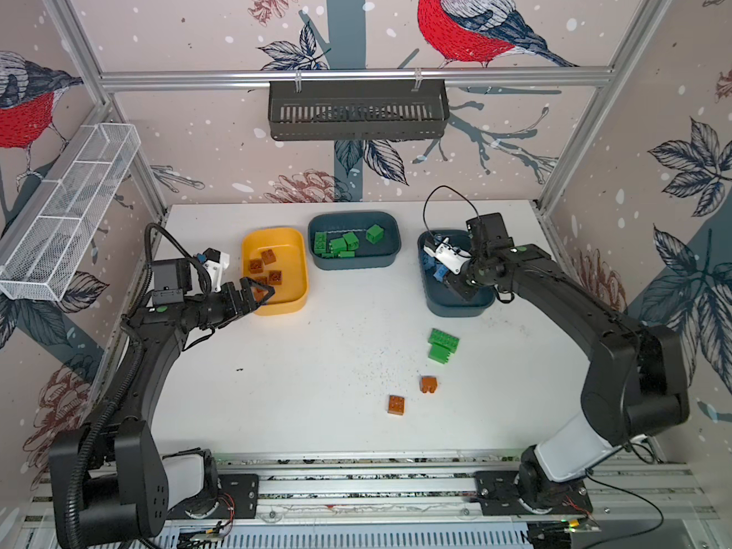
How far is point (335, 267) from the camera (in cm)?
109.5
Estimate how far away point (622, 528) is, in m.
0.688
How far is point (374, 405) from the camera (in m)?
0.859
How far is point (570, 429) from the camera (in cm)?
56.9
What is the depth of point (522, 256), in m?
0.650
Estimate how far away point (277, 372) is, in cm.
91.0
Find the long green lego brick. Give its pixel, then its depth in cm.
(320, 237), 114.4 cm
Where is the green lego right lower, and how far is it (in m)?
(438, 353), 0.926 m
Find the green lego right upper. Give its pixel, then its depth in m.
(442, 339), 0.942 m
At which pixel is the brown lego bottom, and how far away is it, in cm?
(396, 404), 84.0 cm
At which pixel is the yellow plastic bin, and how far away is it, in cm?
(277, 256), 111.6 cm
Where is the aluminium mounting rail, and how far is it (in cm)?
(367, 490), 76.0 cm
